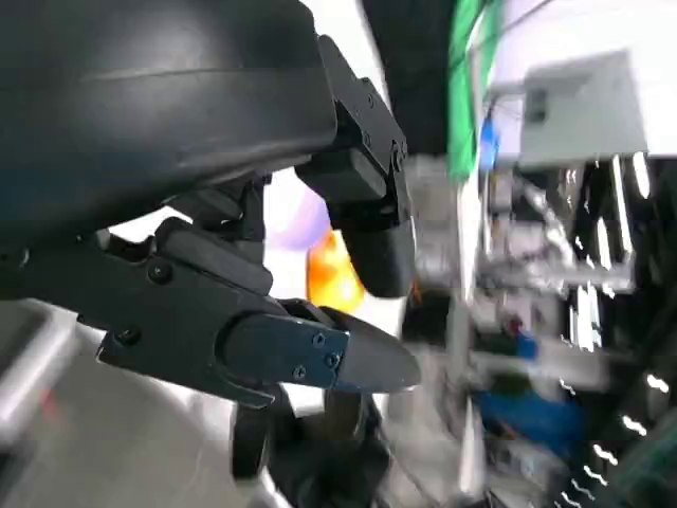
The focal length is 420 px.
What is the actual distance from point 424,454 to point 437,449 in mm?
71

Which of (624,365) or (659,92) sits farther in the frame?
(624,365)

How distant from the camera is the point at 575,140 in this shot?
1290mm

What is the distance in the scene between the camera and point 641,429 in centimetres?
279.5

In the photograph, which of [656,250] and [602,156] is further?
[656,250]

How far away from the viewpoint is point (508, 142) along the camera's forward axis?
78.29 inches

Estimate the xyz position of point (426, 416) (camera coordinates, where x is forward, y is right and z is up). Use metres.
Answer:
(2.240, 0.446, -0.871)

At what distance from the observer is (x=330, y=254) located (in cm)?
43.6

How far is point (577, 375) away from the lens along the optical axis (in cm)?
301.7

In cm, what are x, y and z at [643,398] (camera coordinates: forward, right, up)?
(286.5, 208.5, -99.9)

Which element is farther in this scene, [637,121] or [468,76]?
[637,121]

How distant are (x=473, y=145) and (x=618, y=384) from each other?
110.99 inches

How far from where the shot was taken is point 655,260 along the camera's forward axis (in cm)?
324.2

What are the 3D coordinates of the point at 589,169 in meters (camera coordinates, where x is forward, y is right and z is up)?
(3.453, 2.052, 0.720)

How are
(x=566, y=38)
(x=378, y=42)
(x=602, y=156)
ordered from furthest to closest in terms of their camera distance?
(x=566, y=38) > (x=602, y=156) > (x=378, y=42)

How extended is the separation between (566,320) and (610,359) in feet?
1.613

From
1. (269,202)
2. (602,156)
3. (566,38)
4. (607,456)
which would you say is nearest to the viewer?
(269,202)

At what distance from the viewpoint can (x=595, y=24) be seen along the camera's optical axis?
1.829 m

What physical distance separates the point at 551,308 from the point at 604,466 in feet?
3.962

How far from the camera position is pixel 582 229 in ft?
11.432

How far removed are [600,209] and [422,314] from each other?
2307 millimetres

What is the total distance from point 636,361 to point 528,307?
0.853 m

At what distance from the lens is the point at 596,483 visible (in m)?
2.809
